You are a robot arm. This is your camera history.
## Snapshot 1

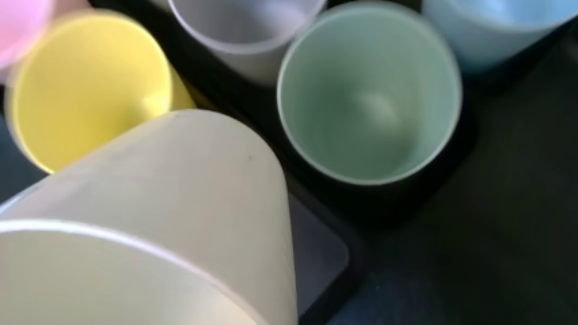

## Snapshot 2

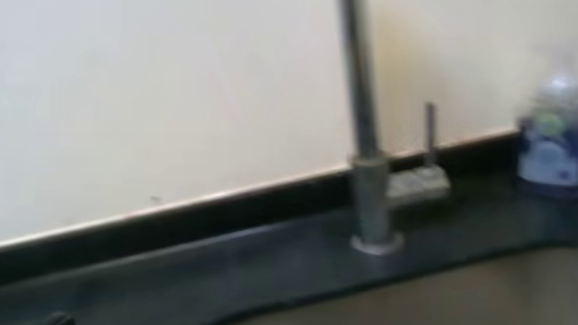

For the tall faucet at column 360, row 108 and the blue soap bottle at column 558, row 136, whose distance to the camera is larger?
the blue soap bottle
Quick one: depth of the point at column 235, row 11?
45.6 cm
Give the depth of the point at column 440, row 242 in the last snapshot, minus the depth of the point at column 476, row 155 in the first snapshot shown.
17.6 cm
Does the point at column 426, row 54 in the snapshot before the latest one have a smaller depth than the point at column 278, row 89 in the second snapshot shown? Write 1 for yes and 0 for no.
1
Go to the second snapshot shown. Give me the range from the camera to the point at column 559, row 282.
41.3 cm
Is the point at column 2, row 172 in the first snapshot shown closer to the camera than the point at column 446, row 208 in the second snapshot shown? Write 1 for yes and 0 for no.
1
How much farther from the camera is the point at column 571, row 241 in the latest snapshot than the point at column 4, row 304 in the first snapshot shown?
31.2 cm
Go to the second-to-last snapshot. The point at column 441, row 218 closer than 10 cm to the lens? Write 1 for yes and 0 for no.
0
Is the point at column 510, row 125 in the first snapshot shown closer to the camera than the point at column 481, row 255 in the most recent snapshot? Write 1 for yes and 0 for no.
1
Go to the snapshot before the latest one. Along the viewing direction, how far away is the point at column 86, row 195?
7.3 cm
